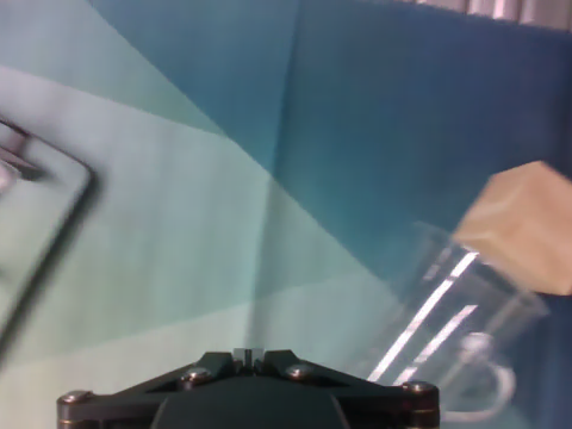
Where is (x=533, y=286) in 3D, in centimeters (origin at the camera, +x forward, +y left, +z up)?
(35.6, -15.8, -4.6)

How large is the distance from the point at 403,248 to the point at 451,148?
0.081 metres

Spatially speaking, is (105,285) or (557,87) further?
(557,87)

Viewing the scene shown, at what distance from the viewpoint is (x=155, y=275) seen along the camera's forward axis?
1.245 feet

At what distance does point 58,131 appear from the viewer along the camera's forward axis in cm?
38.4

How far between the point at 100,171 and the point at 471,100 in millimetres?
274

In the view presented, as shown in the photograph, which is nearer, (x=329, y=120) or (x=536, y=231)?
(x=536, y=231)

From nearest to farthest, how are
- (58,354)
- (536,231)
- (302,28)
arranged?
(536,231) < (58,354) < (302,28)

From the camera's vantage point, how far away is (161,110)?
388 millimetres

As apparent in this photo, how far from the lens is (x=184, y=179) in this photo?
0.385 metres

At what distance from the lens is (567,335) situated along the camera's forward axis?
0.388m

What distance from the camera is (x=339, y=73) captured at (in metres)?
0.397

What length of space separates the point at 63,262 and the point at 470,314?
0.949 ft

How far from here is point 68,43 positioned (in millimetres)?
388

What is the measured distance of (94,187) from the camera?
38.2 cm

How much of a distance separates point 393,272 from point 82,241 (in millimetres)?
223

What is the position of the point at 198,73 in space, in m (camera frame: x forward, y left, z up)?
(0.391, 0.064, 0.104)

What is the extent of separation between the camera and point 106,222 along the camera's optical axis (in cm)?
38.1

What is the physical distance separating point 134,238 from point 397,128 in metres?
0.206

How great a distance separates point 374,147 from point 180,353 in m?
0.202

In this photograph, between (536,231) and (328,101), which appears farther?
(328,101)

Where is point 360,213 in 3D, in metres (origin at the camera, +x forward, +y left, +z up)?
(0.389, -0.053, 0.000)

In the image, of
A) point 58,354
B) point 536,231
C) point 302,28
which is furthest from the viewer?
point 302,28
